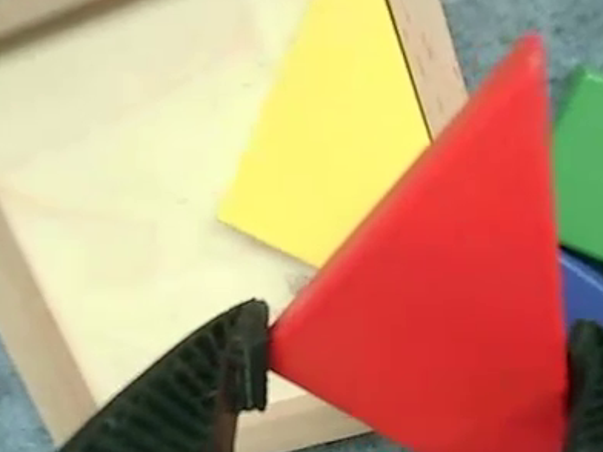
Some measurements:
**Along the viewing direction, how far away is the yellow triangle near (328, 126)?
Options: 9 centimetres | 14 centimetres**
14 centimetres

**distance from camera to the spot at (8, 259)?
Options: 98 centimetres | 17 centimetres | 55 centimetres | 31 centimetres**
17 centimetres

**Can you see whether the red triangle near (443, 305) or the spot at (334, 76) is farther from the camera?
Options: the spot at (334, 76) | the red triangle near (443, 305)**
the spot at (334, 76)

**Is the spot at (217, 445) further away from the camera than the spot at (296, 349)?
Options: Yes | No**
No

